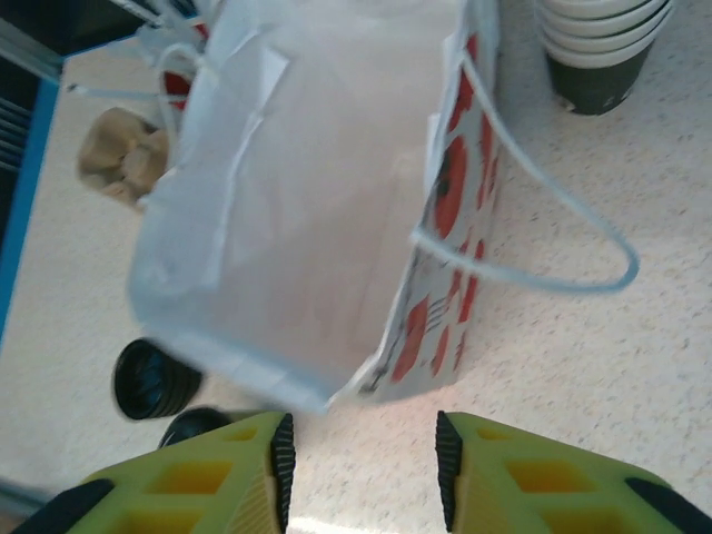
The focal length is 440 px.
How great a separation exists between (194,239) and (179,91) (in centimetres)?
31.0

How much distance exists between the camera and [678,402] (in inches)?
12.86

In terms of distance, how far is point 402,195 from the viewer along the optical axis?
0.455 metres

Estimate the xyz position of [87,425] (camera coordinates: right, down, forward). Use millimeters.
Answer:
(-361, 206, 576)

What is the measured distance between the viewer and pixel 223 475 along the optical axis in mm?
70

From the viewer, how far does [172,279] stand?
0.231 m

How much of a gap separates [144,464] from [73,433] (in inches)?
25.65

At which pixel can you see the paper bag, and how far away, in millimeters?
[312,200], 340 millimeters

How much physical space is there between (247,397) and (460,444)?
1.459ft

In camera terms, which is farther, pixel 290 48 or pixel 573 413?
pixel 573 413

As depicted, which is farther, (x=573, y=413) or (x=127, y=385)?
(x=127, y=385)

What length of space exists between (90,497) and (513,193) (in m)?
0.408

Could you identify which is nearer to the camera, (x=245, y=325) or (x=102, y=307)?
(x=245, y=325)

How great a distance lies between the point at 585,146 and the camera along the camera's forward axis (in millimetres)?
390

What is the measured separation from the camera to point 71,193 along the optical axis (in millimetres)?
694

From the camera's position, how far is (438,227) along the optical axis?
220 millimetres

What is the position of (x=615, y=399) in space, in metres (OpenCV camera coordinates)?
(0.205, 0.102, 0.343)

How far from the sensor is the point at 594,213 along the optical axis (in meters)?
0.377
